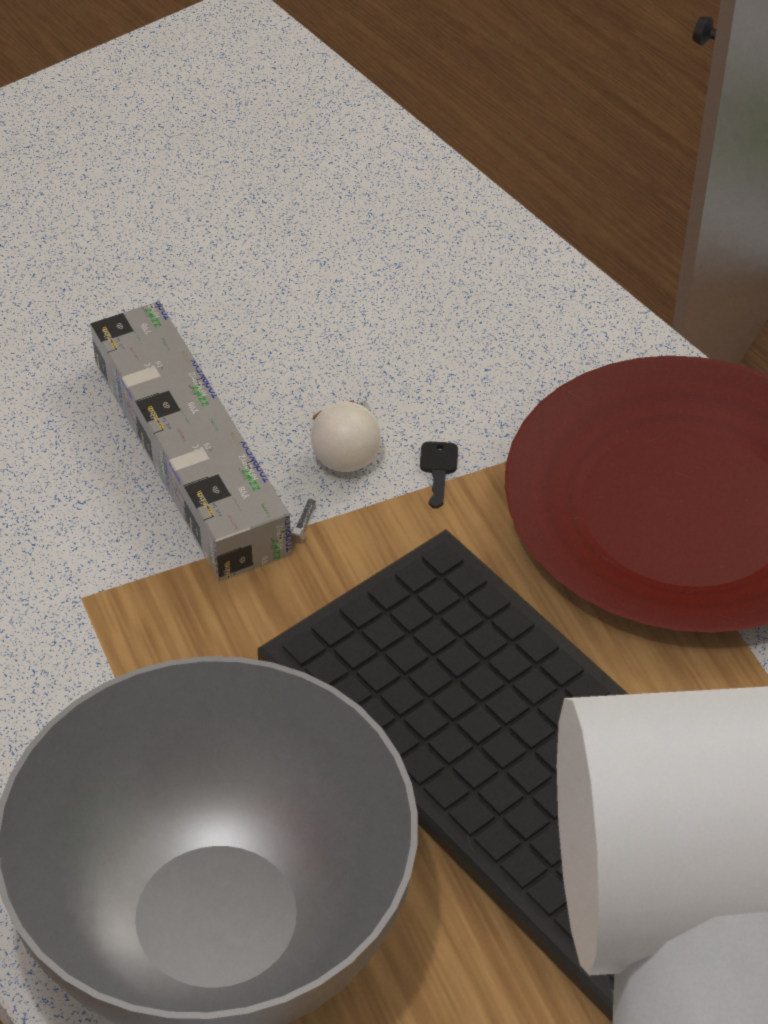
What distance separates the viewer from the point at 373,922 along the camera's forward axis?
96.0 centimetres

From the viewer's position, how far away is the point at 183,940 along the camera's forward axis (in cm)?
98.9

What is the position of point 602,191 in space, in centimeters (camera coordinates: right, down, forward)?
(28.1, -41.2, 268.6)

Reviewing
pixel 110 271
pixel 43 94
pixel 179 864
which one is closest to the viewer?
pixel 179 864

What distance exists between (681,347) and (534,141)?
1543 millimetres

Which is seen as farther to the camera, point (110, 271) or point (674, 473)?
point (110, 271)

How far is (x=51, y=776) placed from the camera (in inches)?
38.79

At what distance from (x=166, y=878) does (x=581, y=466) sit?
0.345 metres

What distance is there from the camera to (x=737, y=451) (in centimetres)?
119.7

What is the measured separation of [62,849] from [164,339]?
1.122ft

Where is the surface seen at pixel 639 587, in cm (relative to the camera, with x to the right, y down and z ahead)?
(13.7, 4.1, 112.5)

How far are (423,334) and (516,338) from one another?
5.6 cm

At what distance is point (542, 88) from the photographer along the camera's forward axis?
2826mm

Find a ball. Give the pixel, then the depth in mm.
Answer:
[345, 436], 1162 mm

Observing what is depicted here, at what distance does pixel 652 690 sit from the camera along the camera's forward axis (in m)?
1.091

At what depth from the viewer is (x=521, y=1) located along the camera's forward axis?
2956 mm

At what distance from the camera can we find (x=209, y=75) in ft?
4.697

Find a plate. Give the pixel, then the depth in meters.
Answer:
[651,491], 1.177 meters

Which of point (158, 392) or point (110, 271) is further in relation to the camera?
point (110, 271)
